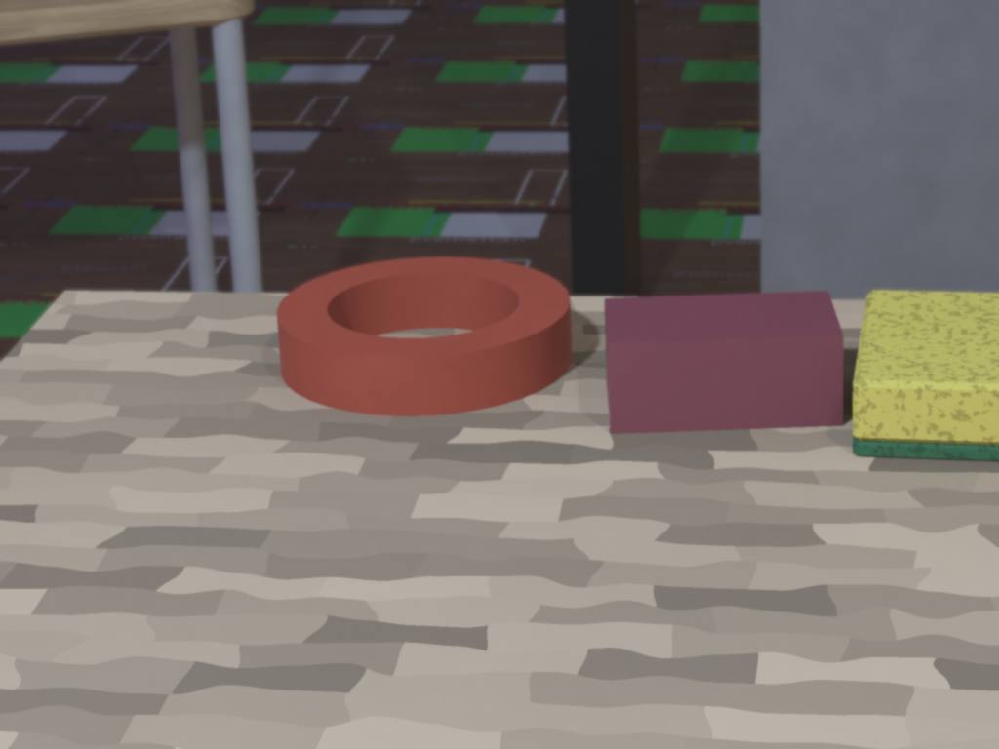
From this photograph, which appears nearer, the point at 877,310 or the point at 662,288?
the point at 877,310

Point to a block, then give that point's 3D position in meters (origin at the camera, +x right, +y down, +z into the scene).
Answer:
(723, 362), at (0.081, -0.004, 0.934)

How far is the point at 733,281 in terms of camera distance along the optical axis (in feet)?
9.650

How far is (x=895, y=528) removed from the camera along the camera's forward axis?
859 millimetres

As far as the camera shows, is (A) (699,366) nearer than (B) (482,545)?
No

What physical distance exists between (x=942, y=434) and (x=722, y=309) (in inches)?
4.00

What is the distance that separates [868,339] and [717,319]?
5.6 centimetres

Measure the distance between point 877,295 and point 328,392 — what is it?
214 millimetres

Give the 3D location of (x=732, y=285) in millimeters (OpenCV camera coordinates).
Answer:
(265, -102, 2929)

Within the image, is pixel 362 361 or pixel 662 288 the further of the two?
pixel 662 288

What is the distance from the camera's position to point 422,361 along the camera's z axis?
96.0 cm

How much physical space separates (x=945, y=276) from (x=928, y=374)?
134.1 cm

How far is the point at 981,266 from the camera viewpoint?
2218 millimetres

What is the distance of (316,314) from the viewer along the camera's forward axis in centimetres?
100.7

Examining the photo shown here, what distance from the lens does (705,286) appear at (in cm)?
292.9

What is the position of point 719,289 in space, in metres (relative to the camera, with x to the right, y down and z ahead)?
(0.249, -0.097, 2.918)

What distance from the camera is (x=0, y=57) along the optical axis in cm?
407.9

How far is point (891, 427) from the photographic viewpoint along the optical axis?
90.8 centimetres
